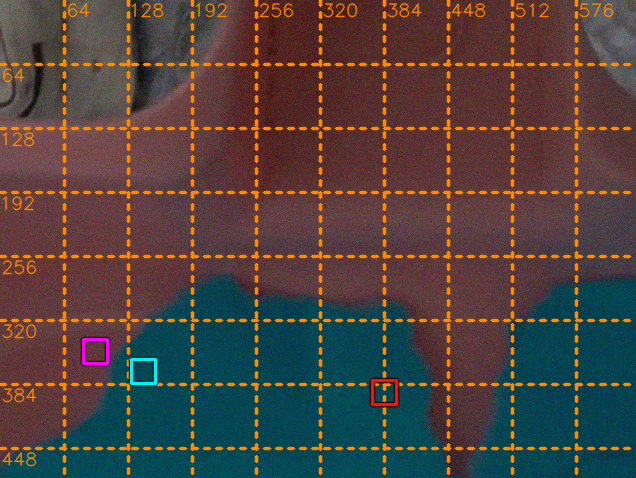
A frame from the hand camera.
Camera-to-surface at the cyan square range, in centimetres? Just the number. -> 8
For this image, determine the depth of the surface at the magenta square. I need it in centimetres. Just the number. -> 8
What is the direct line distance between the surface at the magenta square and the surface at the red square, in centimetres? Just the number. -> 3
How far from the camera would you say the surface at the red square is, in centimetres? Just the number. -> 7
